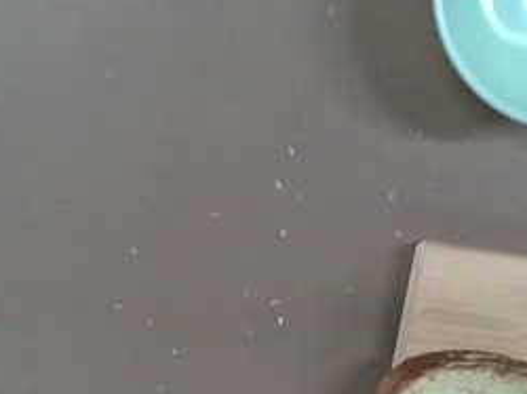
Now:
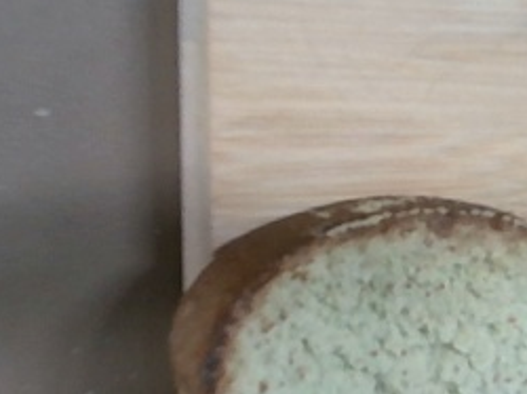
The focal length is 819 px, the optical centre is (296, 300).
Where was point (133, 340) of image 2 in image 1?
[364, 385]
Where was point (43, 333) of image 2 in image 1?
[329, 373]
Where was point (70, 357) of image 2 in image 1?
[337, 385]
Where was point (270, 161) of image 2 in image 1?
[435, 326]
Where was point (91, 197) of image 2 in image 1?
[360, 325]
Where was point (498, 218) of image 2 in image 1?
out of view
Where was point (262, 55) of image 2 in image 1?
[440, 284]
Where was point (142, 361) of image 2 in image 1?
out of view
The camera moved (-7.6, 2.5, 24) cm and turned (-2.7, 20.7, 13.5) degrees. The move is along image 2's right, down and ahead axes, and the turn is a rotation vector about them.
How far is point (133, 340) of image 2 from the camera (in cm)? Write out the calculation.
Same point in image 1: (364, 385)
Lens distortion: small
Without the rotation = (364, 385) rotated by (2.7, -20.7, -13.5) degrees = (79, 365)
Disparity in x = 79 - 133 = -54 px
Pixels from centre = 79 - 296 = -217 px
Depth = (focal length * move right - pixels from centre * move ahead) / disparity = (819 * (-7.6) - (-217) * 24) / (-54) = (-6224.4 - (-5208)) / (-54) = -1016.4 / (-54) = 18.8 cm
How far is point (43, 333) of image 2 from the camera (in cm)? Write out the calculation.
Same point in image 1: (329, 373)
Lens distortion: small
Without the rotation = (329, 373) rotated by (2.7, -20.7, -13.5) degrees = (40, 363)
Disparity in y = 363 - 333 = 30 px
Pixels from centre = 363 - 300 = 63 px
Depth = (focal length * move down - pixels from centre * move ahead) / disparity = (819 * 2.5 - 63 * 24) / 30 = (2047.5 - 1512) / 30 = 535.5 / 30 = 17.9 cm
